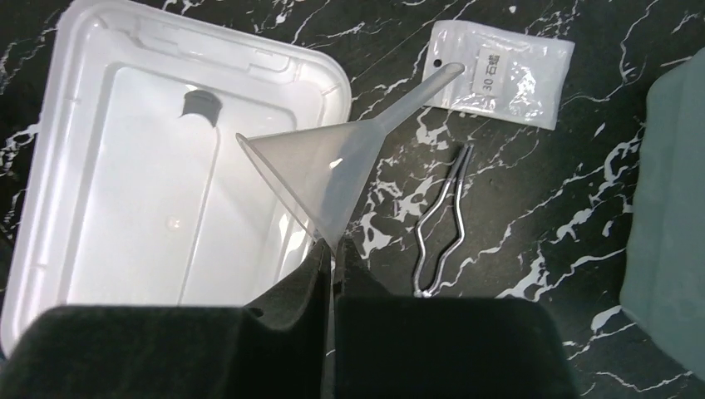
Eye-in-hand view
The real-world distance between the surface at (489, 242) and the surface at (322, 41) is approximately 18.8 centimeters.
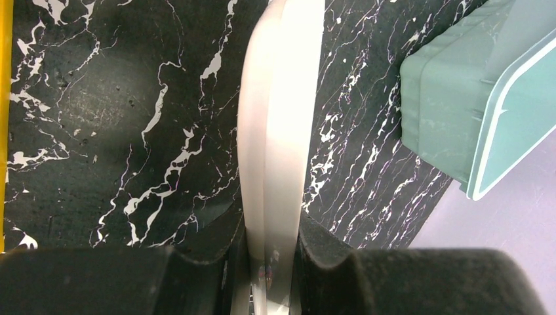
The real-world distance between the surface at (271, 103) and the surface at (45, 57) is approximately 20.3 centimeters.
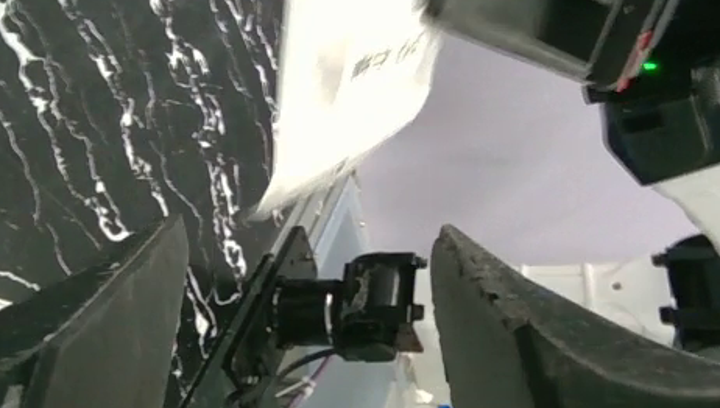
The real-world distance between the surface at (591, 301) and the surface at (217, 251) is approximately 48.2 centimeters.
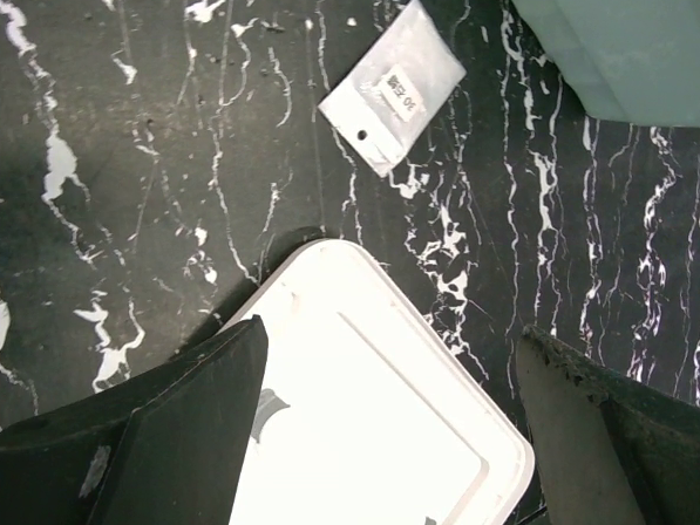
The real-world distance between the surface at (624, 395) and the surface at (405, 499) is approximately 31.7 centimeters.
